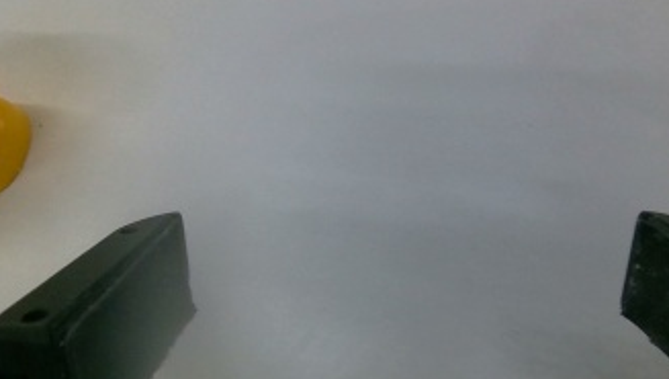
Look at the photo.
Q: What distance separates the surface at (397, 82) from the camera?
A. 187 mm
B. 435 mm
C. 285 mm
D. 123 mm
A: A
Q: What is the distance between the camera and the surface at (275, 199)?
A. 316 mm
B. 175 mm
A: B
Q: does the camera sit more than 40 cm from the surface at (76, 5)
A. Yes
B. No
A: B
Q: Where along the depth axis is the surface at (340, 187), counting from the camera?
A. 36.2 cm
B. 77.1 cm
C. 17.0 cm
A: C
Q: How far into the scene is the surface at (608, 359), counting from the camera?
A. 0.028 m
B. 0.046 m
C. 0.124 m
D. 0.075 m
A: C
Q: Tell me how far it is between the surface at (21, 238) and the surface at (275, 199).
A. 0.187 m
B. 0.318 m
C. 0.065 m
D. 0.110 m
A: D
